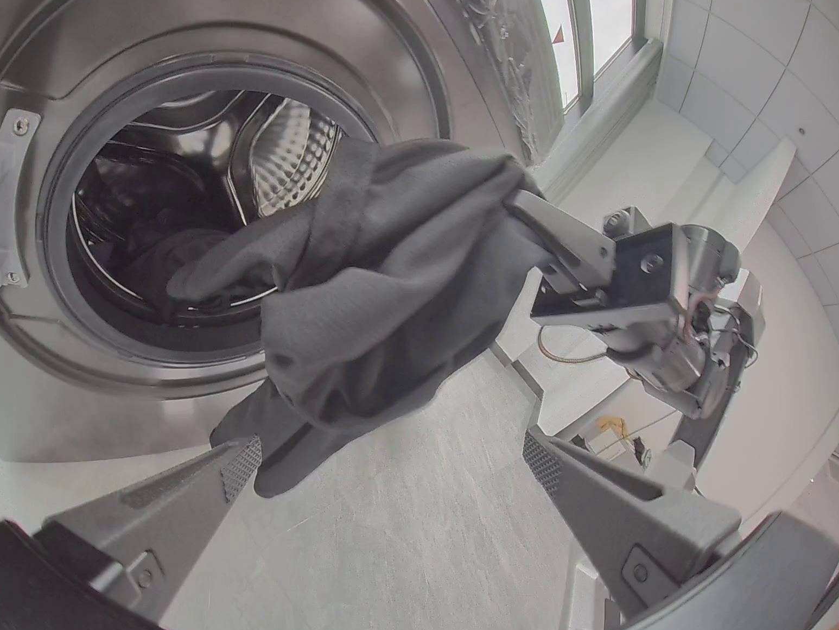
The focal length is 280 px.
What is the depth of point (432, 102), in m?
0.21
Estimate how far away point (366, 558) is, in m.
0.49
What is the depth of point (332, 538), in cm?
48.4
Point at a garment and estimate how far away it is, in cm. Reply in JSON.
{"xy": [399, 273], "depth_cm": 10.3}
